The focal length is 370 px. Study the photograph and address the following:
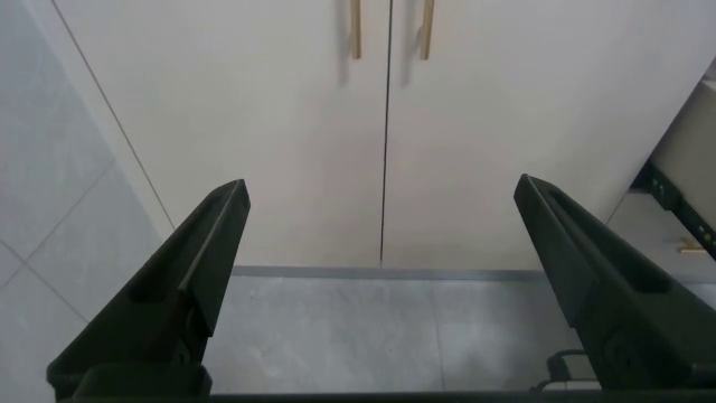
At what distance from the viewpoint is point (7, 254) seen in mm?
405

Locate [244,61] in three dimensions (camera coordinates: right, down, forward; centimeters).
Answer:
(-13.9, -18.1, 45.0)

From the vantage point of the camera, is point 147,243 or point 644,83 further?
point 147,243

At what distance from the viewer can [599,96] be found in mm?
459

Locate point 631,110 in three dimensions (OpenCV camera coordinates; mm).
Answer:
(362, -126, 468)

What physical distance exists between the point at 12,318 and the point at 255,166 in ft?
1.125

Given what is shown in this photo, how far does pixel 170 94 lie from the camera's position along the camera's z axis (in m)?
0.487

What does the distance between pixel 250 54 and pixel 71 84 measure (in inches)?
10.16

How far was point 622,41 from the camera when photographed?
41.1 centimetres

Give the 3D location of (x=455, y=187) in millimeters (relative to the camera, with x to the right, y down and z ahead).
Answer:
(160, -30, 580)

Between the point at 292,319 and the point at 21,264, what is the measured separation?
18.59 inches

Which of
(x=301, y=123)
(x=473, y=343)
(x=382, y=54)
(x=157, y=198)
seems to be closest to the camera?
(x=382, y=54)

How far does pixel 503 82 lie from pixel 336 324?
56.2cm

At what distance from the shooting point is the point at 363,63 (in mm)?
445

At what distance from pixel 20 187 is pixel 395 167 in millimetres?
476

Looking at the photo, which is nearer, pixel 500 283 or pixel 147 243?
pixel 147 243

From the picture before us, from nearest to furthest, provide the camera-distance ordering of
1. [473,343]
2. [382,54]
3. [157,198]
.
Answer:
1. [382,54]
2. [157,198]
3. [473,343]

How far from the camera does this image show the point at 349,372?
69.8 centimetres

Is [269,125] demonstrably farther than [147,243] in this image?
No

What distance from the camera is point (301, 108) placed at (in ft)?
1.616

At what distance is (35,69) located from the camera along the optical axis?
432mm

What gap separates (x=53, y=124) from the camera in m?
0.459

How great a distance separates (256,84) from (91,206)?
0.306 meters
